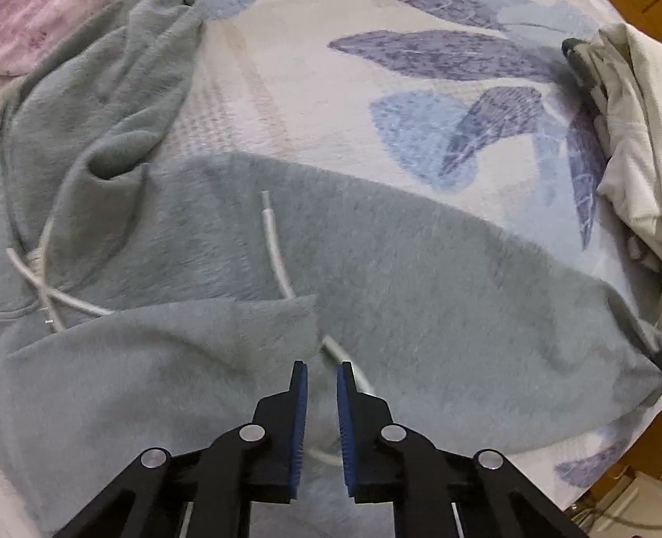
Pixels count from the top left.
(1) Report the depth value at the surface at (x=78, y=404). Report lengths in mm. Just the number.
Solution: 171
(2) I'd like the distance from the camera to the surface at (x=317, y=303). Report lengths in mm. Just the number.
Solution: 194
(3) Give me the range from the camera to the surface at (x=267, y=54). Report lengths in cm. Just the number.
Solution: 21.7
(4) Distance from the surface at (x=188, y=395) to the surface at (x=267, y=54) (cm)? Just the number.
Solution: 26.6
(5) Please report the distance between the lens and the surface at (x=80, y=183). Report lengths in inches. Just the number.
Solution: 6.3
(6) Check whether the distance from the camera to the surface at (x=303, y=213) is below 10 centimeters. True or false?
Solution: false
